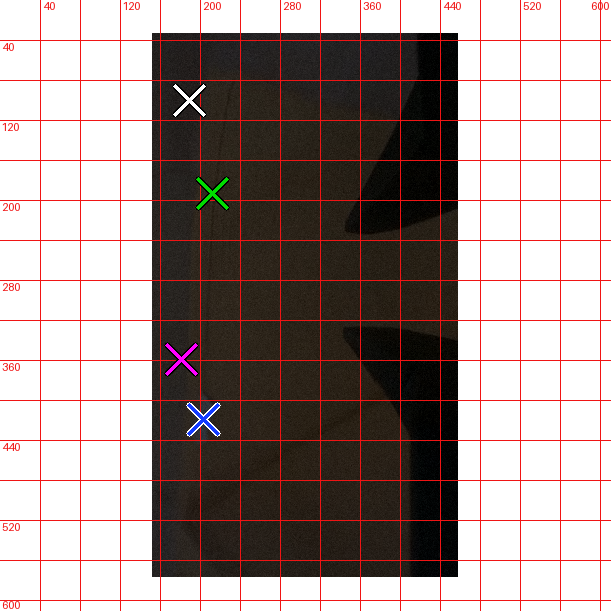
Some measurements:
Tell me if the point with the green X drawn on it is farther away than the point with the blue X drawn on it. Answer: No
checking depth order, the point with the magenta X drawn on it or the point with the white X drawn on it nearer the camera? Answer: The point with the white X drawn on it
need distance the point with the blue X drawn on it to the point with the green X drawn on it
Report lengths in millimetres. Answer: 191 millimeters
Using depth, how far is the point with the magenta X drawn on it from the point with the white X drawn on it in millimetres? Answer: 179 millimeters
